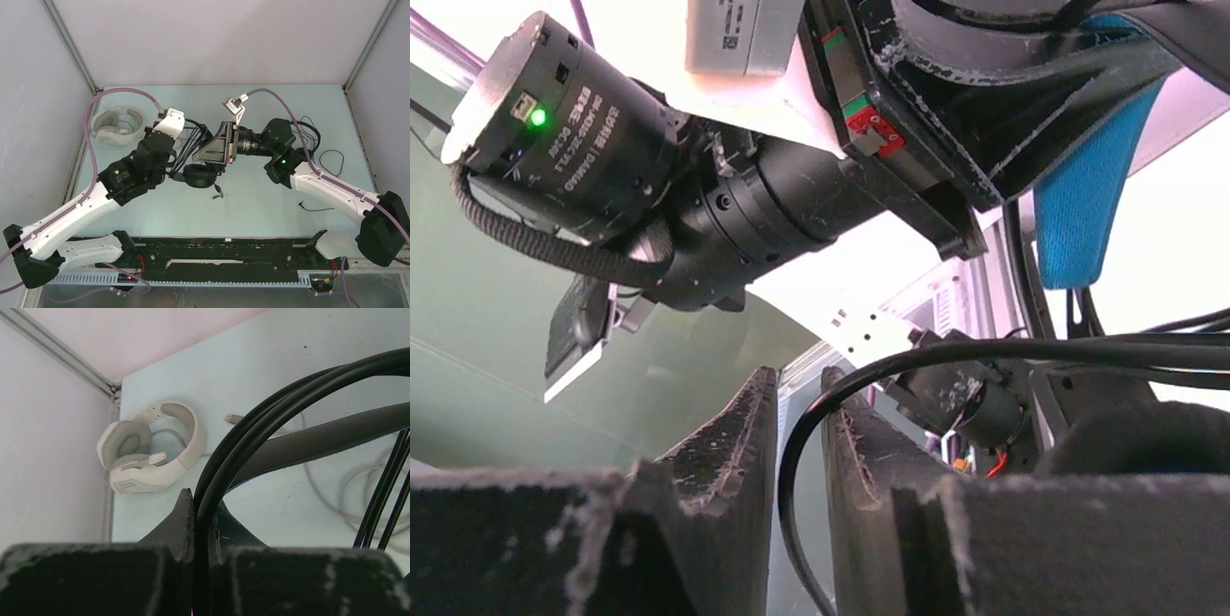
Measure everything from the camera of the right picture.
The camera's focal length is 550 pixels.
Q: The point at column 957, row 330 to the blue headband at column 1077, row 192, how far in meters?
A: ~0.492 m
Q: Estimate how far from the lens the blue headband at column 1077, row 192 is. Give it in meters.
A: Close to 0.212 m.
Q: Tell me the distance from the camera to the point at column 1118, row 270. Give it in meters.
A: The point at column 1118, row 270 sits about 0.545 m away.
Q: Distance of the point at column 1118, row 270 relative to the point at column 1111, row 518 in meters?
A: About 0.583 m apart.
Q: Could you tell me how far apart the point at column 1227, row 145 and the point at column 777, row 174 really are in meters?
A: Close to 0.528 m.
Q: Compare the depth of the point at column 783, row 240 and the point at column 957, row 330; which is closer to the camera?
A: The point at column 783, row 240 is closer to the camera.
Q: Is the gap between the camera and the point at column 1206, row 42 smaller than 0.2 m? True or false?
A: True
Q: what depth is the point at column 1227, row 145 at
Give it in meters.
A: It's roughly 0.520 m from the lens.
